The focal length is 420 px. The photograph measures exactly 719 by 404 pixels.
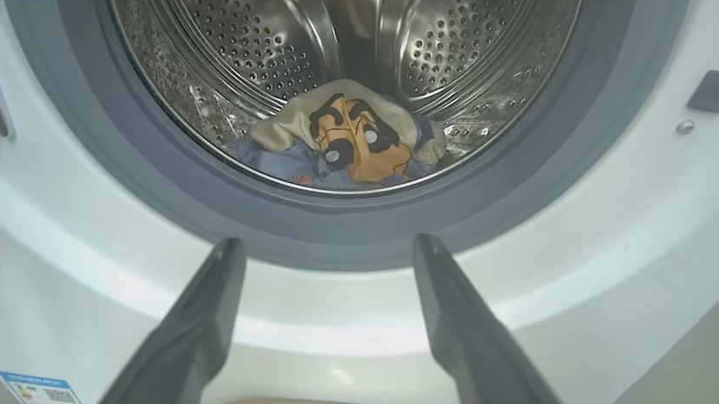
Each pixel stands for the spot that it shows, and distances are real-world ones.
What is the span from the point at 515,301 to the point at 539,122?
0.13 m

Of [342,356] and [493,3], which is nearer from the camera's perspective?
[342,356]

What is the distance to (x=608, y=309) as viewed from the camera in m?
0.31

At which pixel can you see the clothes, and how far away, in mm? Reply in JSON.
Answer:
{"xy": [349, 139], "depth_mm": 448}

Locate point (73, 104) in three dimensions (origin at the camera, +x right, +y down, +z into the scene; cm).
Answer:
(-14.9, -5.1, 20.9)

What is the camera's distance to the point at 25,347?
0.33 m

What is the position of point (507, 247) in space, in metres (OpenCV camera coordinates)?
(0.100, 0.030, 0.290)

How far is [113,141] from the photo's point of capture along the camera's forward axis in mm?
225

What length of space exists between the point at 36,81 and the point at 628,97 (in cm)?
30.3

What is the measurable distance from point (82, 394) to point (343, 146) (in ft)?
1.12

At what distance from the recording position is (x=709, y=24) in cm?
19.4

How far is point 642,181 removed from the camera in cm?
25.3

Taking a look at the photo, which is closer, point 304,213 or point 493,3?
point 304,213

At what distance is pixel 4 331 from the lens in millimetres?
311

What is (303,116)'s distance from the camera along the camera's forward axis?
1.446 feet

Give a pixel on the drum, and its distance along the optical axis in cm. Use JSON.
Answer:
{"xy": [236, 3], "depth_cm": 48.3}

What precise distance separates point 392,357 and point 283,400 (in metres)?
0.11

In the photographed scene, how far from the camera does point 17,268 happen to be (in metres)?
0.26
